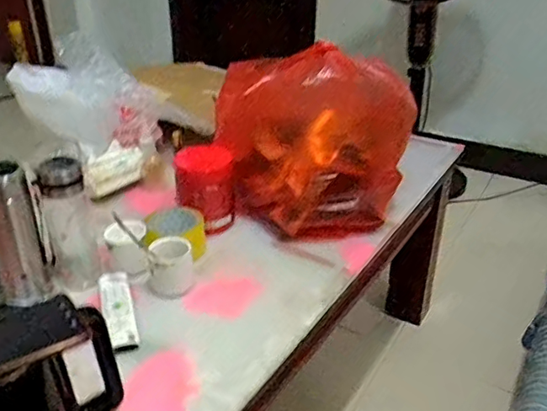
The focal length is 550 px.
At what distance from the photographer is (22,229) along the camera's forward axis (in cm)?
77.6

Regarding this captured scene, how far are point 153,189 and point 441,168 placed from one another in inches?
26.33

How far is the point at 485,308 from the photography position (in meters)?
1.56

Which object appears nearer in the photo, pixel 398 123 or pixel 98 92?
pixel 398 123

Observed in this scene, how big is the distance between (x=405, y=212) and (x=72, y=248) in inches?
33.35

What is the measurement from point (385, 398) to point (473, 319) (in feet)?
1.12

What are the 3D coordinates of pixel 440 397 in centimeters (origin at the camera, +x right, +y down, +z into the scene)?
(44.6, 51.3, 146.3)

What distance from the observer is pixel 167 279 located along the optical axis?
32.93 inches

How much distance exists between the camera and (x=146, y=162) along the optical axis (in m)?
1.12

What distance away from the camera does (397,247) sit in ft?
4.72

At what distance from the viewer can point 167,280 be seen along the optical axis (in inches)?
33.01

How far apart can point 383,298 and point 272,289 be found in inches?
27.32

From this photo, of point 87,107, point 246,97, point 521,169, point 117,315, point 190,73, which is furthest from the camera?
point 521,169

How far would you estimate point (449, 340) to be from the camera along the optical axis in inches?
57.23

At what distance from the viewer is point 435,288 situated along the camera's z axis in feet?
5.14

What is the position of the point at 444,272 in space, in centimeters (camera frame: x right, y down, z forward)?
(47.5, 18.6, 152.2)

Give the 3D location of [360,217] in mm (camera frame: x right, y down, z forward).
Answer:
(152, 21, 956)

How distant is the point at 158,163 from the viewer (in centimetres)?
112.4

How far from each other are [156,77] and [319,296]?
3.480 feet

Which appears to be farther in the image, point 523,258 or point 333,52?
point 523,258

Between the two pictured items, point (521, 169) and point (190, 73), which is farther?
point (521, 169)

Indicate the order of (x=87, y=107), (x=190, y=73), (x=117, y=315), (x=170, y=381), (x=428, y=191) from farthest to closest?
(x=190, y=73), (x=428, y=191), (x=87, y=107), (x=117, y=315), (x=170, y=381)

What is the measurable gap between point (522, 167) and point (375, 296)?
4.024ft
